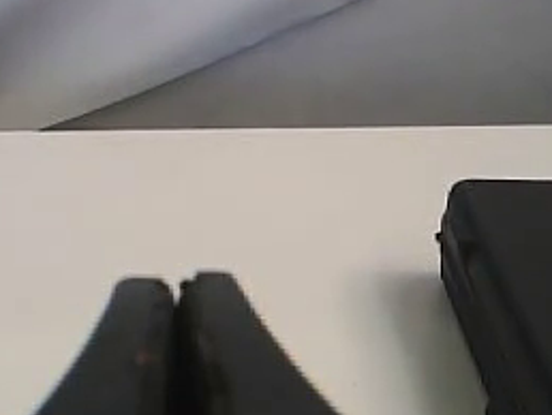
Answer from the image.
need distance the surface at (52, 255) to the surface at (43, 311)
Report lengths in mm.
52 mm
whats closer to the camera the surface at (202, 317) or the surface at (313, 37)
The surface at (202, 317)
The surface at (52, 255) and the surface at (268, 63): which one is nearer to the camera?
The surface at (52, 255)
How far off is the surface at (43, 311) from whoever took this picture, in mm?
511 mm
How far back from the lens is the surface at (533, 31), in mm?
994 mm
